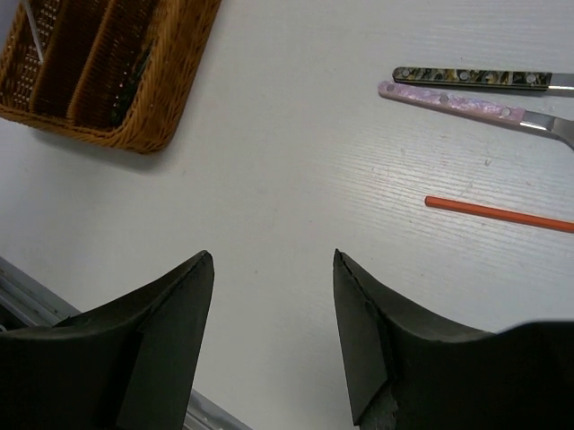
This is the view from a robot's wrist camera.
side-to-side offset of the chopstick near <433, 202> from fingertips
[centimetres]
Right: 12.1 centimetres

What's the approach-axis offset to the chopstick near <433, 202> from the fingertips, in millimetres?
105 millimetres

